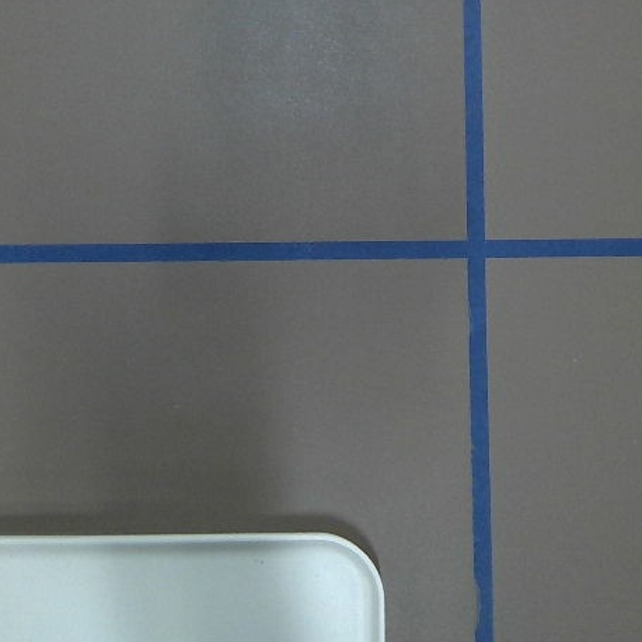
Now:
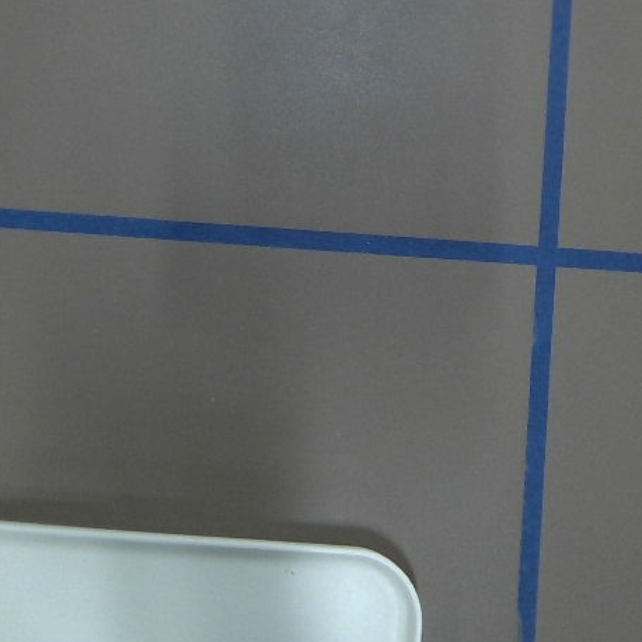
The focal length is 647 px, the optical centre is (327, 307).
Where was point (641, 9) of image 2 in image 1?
[545, 13]
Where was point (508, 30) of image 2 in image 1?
[423, 42]
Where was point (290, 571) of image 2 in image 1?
[260, 560]
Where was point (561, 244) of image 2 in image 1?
[488, 236]
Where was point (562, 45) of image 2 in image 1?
[475, 53]
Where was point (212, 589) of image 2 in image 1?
[188, 583]
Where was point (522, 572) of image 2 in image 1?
[476, 544]
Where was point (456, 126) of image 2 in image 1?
[382, 136]
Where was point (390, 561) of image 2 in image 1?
[350, 543]
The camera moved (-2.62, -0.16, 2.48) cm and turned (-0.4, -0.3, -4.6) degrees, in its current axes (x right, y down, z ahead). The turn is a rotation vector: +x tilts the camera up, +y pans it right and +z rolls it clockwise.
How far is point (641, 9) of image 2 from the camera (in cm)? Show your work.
Match in image 1: (545, 13)
Lens distortion: small
Corrected for the turn = (545, 13) rotated by (0.4, 0.3, 4.6) degrees = (573, 26)
Shift in x = 573 - 641 = -68 px
Pixels from centre = 573 - 327 = 246 px
Depth = (focal length × move right - pixels from centre × move ahead) / shift = (647 × (-2.62) - 246 × 2.48) / (-68) = (-1695.14 - 610.08) / (-68) = -2305.22 / (-68) = 33.9 cm
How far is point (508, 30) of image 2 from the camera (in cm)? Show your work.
Match in image 1: (423, 42)
Lens distortion: small
Corrected for the turn = (423, 42) rotated by (0.4, 0.3, 4.6) degrees = (448, 45)
Shift in x = 448 - 508 = -60 px
Pixels from centre = 448 - 327 = 121 px
Depth = (focal length × move right - pixels from centre × move ahead) / shift = (647 × (-2.62) - 121 × 2.48) / (-60) = (-1695.14 - 300.08) / (-60) = -1995.22 / (-60) = 33.3 cm
